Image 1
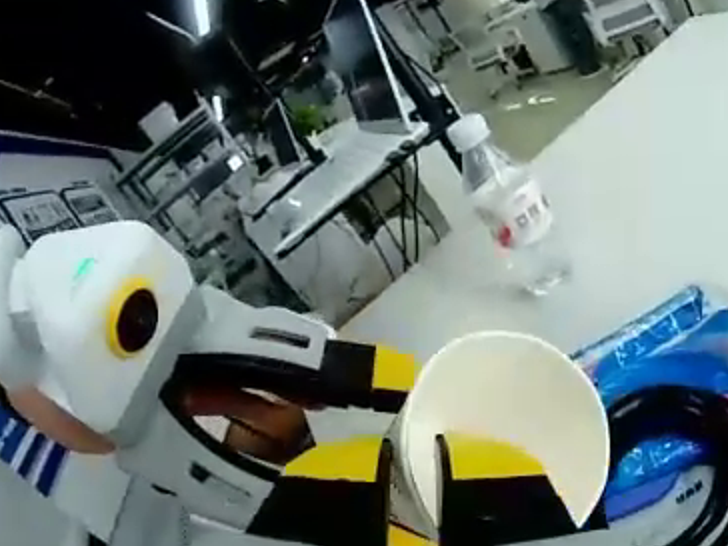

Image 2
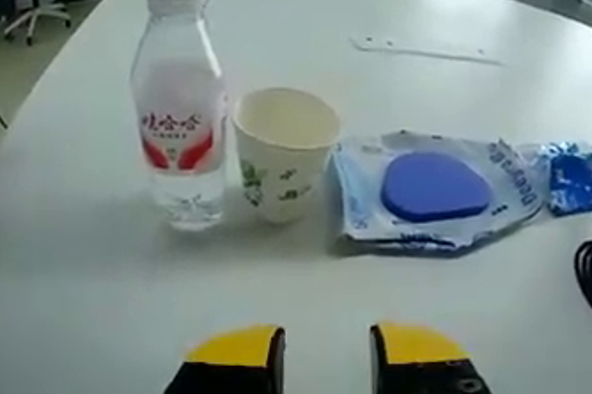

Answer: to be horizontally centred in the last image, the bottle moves right.
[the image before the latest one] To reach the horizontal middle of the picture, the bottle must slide left.
